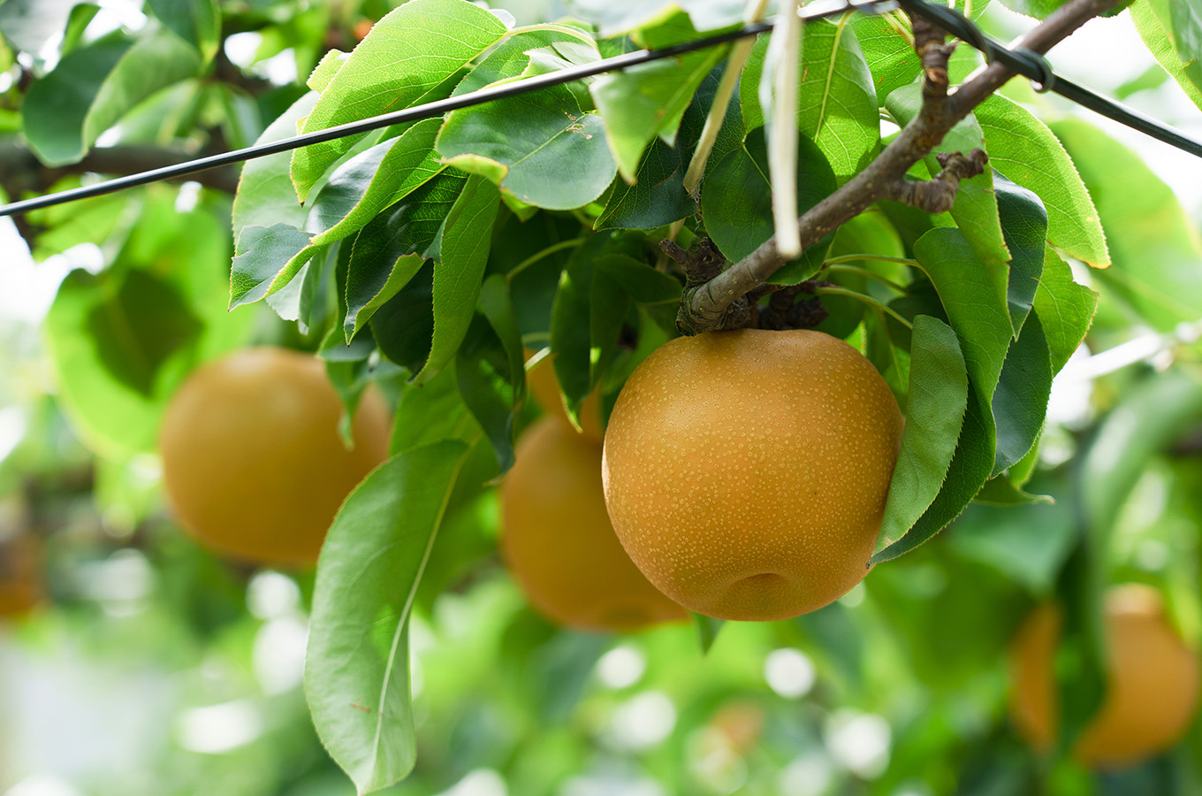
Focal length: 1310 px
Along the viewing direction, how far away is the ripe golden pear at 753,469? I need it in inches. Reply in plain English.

Roughly 15.4 in from the viewpoint.

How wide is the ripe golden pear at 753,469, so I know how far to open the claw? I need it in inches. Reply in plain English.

I'd estimate 3.7 in.

